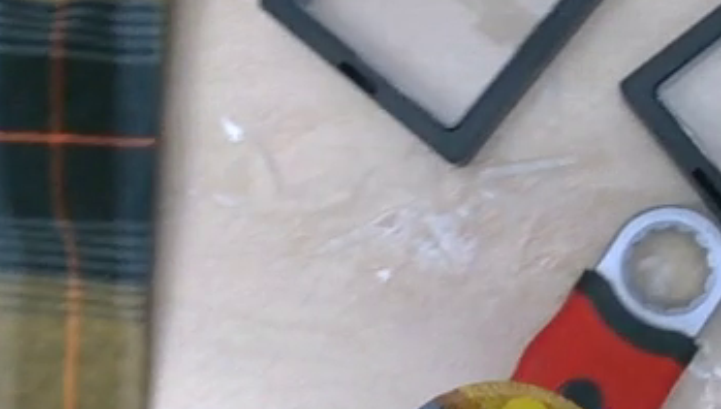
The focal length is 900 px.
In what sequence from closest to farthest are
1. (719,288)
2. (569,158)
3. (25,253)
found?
(719,288) < (569,158) < (25,253)

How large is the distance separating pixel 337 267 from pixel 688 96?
104 millimetres

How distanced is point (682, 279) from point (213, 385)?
130 mm

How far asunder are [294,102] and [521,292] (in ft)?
0.269

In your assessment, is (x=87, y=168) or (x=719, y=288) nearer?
(x=719, y=288)

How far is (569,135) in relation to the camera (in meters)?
0.234

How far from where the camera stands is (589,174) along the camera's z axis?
0.231 metres

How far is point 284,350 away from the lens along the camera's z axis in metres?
0.248

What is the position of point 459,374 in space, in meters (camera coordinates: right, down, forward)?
(0.026, 0.045, 0.234)

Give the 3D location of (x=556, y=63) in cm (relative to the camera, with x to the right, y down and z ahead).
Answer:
(5.3, -3.8, 23.7)

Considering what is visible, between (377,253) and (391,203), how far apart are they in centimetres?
1.4

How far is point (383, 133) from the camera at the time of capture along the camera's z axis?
24.8 cm

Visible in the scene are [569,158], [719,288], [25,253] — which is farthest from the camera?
[25,253]

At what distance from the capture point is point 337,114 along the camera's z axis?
253mm

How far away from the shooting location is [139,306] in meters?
0.254

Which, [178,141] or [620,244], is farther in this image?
[178,141]

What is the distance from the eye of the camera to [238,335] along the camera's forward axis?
25.2 cm

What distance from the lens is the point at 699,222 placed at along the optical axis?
0.212 m

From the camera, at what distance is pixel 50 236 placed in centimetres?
25.9

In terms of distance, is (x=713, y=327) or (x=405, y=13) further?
(x=405, y=13)

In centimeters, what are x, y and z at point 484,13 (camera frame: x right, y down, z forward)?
(3.4, -5.1, 24.3)

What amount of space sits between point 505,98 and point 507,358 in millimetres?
68
